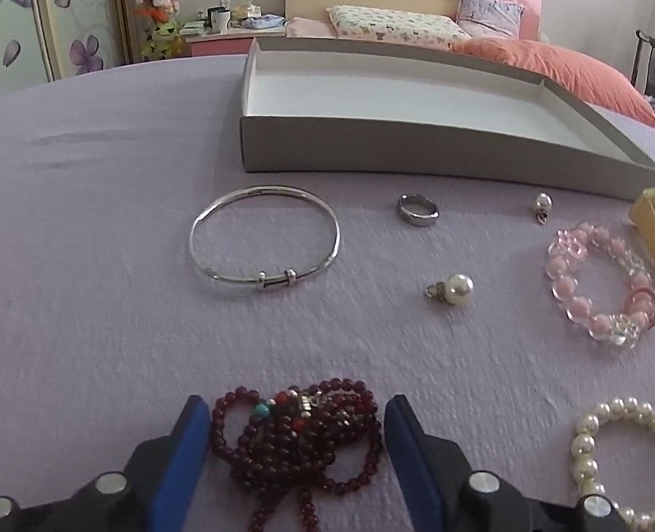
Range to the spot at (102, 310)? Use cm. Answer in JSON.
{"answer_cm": 14.6}
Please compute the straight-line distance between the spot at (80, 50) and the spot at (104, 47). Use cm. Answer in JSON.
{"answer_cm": 28.7}
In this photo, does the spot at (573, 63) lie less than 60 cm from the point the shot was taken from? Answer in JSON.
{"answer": false}
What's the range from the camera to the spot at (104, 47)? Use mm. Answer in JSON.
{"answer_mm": 1552}
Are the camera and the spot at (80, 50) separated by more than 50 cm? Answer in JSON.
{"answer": true}
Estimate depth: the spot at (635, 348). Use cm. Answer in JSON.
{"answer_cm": 15.5}
